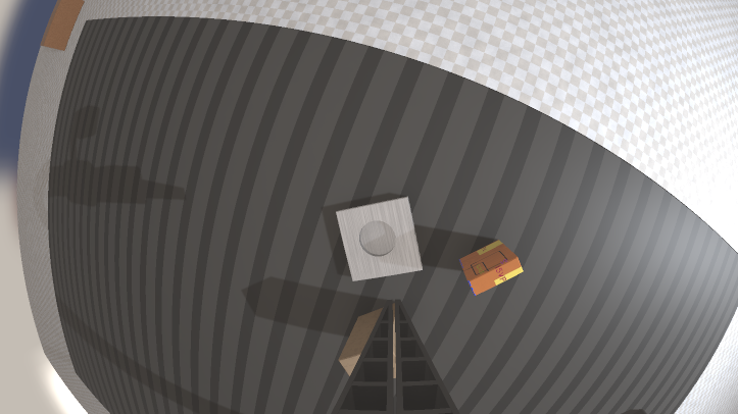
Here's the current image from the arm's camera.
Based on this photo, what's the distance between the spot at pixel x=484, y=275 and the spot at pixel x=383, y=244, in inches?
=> 4 inches
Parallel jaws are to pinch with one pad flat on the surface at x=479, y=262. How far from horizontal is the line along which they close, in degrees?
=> 0°
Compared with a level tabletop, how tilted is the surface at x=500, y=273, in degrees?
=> 1°
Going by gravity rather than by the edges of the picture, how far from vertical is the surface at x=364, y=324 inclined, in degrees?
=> 0°
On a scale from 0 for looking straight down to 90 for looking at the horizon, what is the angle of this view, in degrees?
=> 12°
